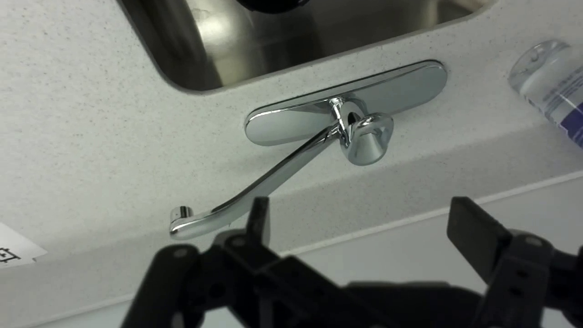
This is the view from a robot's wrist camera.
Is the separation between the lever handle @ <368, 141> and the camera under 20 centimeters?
no
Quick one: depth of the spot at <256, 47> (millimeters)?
roughly 475 millimeters
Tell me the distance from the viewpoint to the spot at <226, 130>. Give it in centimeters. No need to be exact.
roughly 42 centimeters
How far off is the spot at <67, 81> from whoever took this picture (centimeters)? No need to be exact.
roughly 34 centimeters
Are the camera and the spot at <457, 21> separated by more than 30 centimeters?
yes
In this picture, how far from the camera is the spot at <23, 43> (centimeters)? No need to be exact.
roughly 30 centimeters
